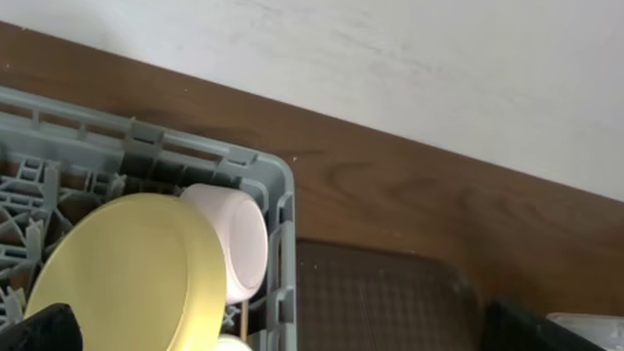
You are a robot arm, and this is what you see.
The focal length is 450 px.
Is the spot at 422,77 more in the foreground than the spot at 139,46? no
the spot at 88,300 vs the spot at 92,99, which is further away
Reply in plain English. The more distant is the spot at 92,99.
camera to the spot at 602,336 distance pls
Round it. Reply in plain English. About 62cm.
